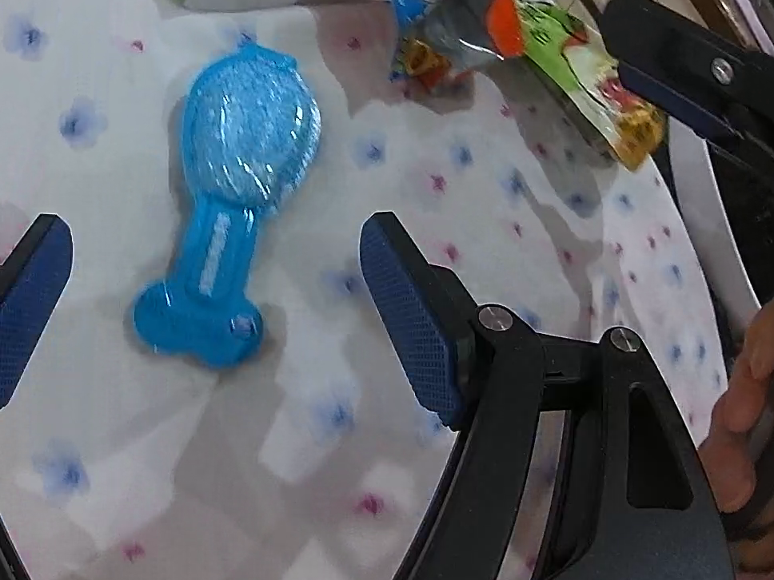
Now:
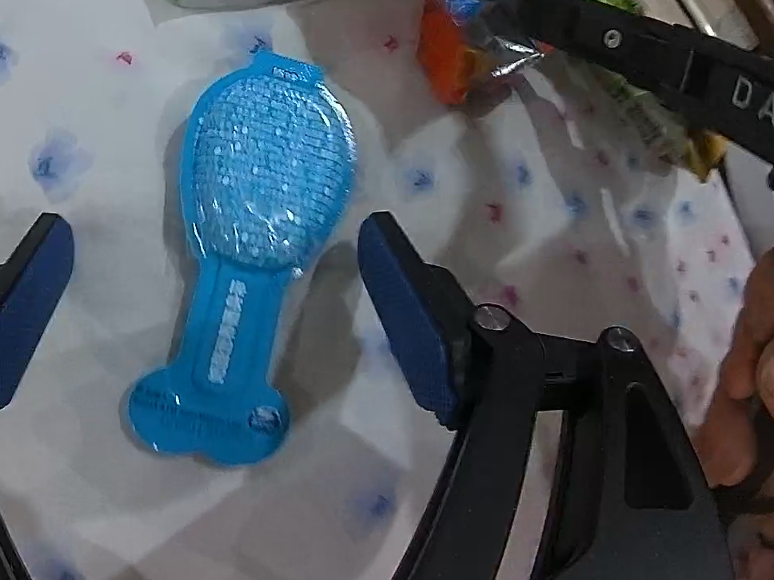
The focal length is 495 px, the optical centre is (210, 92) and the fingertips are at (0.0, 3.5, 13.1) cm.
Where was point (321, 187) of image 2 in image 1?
[291, 146]
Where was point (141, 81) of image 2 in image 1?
[150, 63]
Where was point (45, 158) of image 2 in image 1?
[72, 120]
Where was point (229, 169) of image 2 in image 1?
[220, 129]
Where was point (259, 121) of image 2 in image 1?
[244, 93]
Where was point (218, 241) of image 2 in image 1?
[209, 184]
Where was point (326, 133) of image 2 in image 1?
[297, 106]
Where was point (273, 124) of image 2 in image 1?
[255, 96]
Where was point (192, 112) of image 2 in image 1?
[192, 87]
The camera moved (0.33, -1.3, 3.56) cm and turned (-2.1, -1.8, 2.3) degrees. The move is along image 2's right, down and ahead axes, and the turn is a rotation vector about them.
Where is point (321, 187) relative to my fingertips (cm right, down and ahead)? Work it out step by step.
Match in image 1: (291, 146)
Lens distortion: small
Corrected for the turn = (291, 146) rotated by (2.1, 1.8, -2.3) degrees = (309, 124)
Parallax in y = 124 - 187 = -63 px
Pixels from centre = 124 - 92 = 32 px
Depth = (focal length * move down - pixels from centre * move ahead) / parallax = (495 * (-1.3) - 32 * 3.56) / (-63) = (-643.5 - 113.92) / (-63) = -757.42 / (-63) = 12.0 cm
Right of the camera = (x - centre x) * depth / focal length = (321 - 210) * 12.0 / 495 = 2.7 cm
Down from the camera = (y - centre y) * depth / focal length = (187 - 92) * 12.0 / 495 = 2.3 cm
From the fingertips = (right, down, depth) - fingertips = (2.7, 2.3, 12.0) - (0.0, 3.5, 13.1) = (2.7, -1.2, -1.1) cm
Between the fingers? maybe
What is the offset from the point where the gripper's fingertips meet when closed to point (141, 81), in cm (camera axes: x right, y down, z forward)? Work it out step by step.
Match in image 1: (150, 63)
Lens distortion: small
Corrected for the turn = (150, 63) rotated by (2.1, 1.8, -2.3) degrees = (164, 47)
Parallax in y = 47 - 81 = -34 px
Pixels from centre = 47 - 92 = -45 px
Depth = (focal length * move down - pixels from centre * move ahead) / parallax = (495 * (-1.3) - (-45) * 3.56) / (-34) = (-643.5 - (-160.2)) / (-34) = -483.3 / (-34) = 14.2 cm
Right of the camera = (x - centre x) * depth / focal length = (141 - 210) * 14.2 / 495 = -2.0 cm
Down from the camera = (y - centre y) * depth / focal length = (81 - 92) * 14.2 / 495 = -0.3 cm
From the fingertips = (right, down, depth) - fingertips = (-2.0, -0.3, 14.2) - (0.0, 3.5, 13.1) = (-2.0, -3.8, 1.1) cm
Between the fingers? no
